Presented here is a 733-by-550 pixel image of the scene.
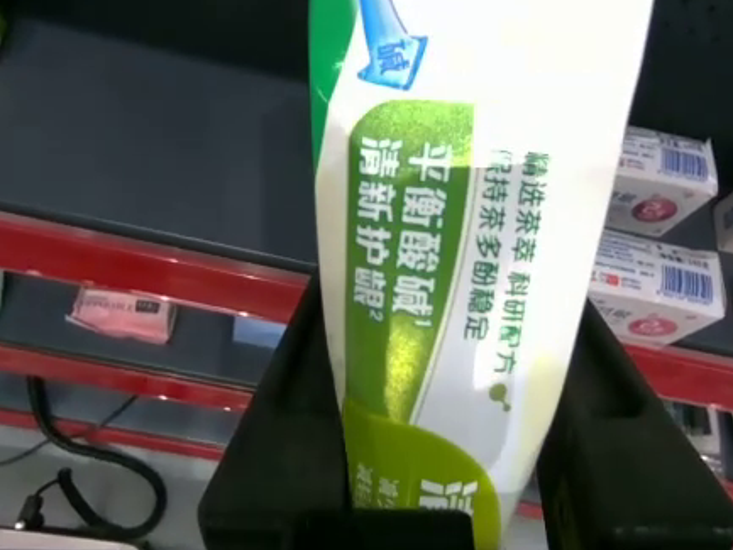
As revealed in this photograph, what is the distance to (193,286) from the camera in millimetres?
337

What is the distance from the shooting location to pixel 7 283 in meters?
0.696

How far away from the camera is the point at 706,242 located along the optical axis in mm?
400

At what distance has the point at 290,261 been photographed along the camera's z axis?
1.017 ft

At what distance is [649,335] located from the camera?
1.128ft

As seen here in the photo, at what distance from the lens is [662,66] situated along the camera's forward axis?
0.441 meters

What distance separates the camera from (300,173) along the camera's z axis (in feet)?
1.087
